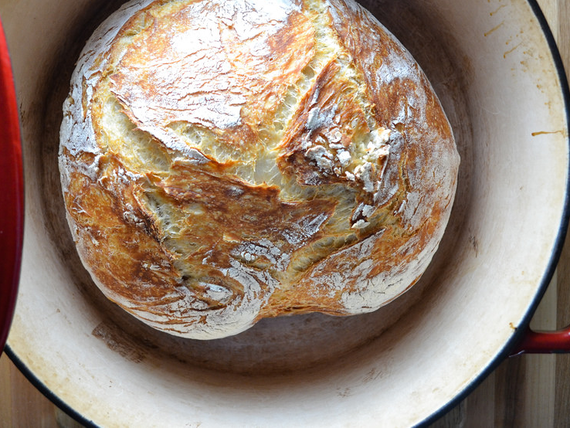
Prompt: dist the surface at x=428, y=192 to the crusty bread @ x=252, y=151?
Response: Somewhere around 10.1cm.

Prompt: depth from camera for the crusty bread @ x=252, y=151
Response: It's about 32.4cm away.

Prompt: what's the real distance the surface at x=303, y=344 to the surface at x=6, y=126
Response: approx 25.2cm

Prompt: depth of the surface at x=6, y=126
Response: Roughly 23.8cm from the viewpoint.

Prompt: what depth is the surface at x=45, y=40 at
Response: About 38.9cm from the camera.

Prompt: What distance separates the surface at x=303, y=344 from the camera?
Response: About 41.6cm from the camera.

